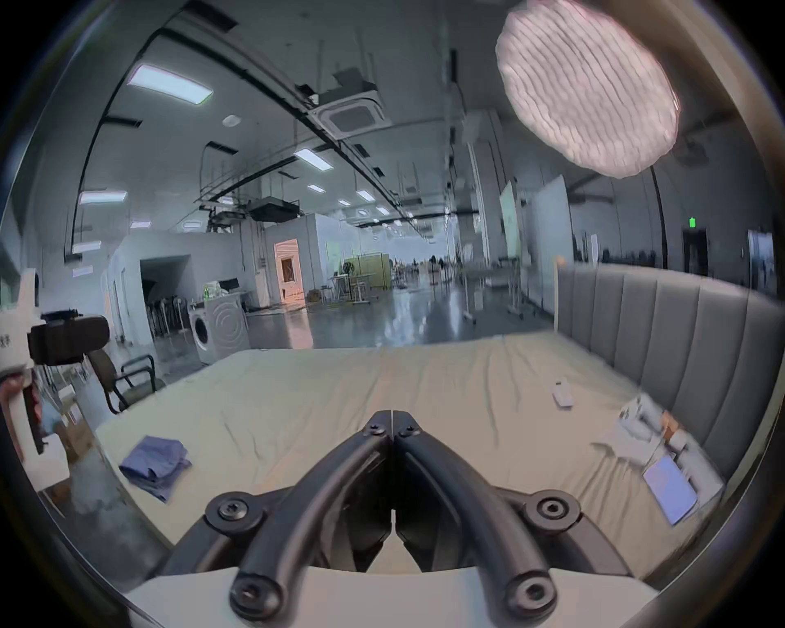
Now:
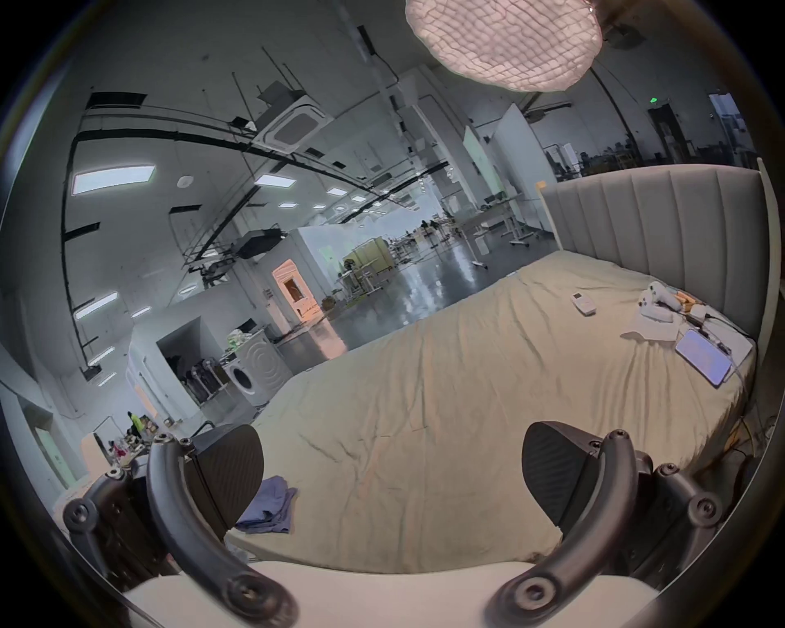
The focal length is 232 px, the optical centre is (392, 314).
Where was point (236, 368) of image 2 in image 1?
[199, 318]
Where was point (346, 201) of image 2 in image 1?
[370, 208]
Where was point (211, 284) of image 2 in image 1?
[214, 230]
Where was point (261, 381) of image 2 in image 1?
[217, 341]
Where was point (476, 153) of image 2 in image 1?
[508, 212]
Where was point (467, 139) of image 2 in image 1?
[505, 196]
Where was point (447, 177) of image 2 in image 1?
[472, 225]
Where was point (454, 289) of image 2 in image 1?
[437, 331]
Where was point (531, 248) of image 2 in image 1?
[524, 321]
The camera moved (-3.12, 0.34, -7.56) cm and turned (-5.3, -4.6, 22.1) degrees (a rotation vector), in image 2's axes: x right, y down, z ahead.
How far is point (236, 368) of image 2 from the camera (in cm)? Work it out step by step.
Same point in image 1: (199, 318)
Lens distortion: too large to triangulate
Depth ≈ 250.4 cm
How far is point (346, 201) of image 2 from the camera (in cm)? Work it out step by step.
Same point in image 1: (370, 208)
Lens distortion: too large to triangulate
Depth ≈ 736.7 cm
